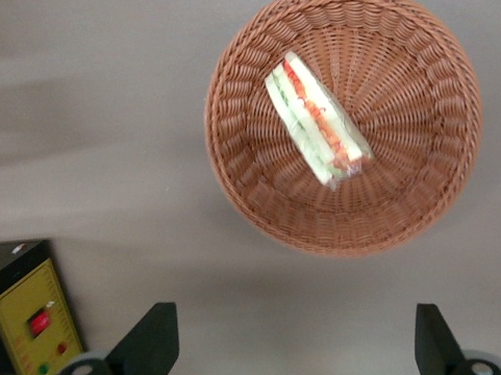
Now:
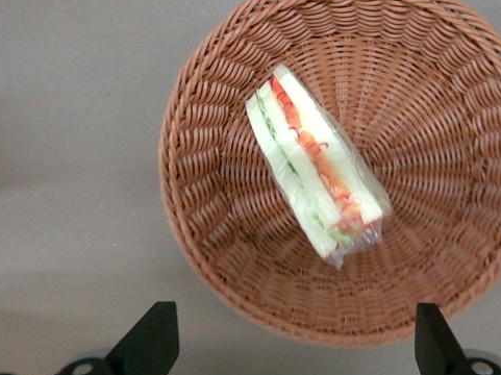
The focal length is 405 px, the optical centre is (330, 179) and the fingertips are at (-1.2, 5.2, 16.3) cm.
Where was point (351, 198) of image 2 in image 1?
[341, 144]
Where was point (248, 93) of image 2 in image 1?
[265, 71]
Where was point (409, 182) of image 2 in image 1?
[386, 136]
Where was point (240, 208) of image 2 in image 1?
[261, 158]
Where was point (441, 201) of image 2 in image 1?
[410, 150]
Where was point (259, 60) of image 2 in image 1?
[274, 48]
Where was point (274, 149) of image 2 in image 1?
[287, 113]
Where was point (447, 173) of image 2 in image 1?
[415, 129]
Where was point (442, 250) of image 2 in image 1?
[411, 186]
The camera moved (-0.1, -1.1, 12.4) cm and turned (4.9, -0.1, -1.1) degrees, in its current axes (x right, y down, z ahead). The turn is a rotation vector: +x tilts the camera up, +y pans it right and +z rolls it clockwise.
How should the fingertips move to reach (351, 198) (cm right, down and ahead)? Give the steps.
Same point in image 1: (341, 144)
Lens distortion: small
With the camera's turn undone = (341, 144) rotated by (-4.9, 0.1, 1.1) degrees = (342, 179)
Shift in y = 179 - 198 = -19 px
Pixels from centre = 179 - 179 = 0 px
Depth = (focal length * move down - pixels from centre * move ahead) / shift = (405 * (-1.1) - 0 * 12.4) / (-19) = (-445.5 - 0) / (-19) = -445.5 / (-19) = 23.4 cm
Right of the camera = (x - centre x) * depth / focal length = (351 - 330) * 23.4 / 405 = 1.2 cm
Down from the camera = (y - centre y) * depth / focal length = (198 - 179) * 23.4 / 405 = 1.1 cm
Offset = (right, down, depth) - fingertips = (1.2, 1.1, 23.4) - (-1.2, 5.2, 16.3) = (2.4, -4.1, 7.1) cm
Would the fingertips close on that exact spot? no
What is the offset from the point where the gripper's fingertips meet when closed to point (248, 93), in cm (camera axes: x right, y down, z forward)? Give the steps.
Same point in image 1: (265, 71)
Lens distortion: small
With the camera's turn undone = (265, 71) rotated by (-4.9, 0.1, 1.1) degrees = (269, 106)
Shift in x = 269 - 248 = 21 px
Pixels from centre = 269 - 330 = -61 px
Depth = (focal length * move right - pixels from centre * move ahead) / shift = (405 * (-0.1) - (-61) * 12.4) / 21 = (-40.5 - (-756.4)) / 21 = 715.9 / 21 = 34.1 cm
Right of the camera = (x - centre x) * depth / focal length = (248 - 330) * 34.1 / 405 = -6.9 cm
Down from the camera = (y - centre y) * depth / focal length = (93 - 179) * 34.1 / 405 = -7.2 cm
Offset = (right, down, depth) - fingertips = (-6.9, -7.2, 34.1) - (-1.2, 5.2, 16.3) = (-5.7, -12.4, 17.8) cm
Would the fingertips close on that exact spot? no
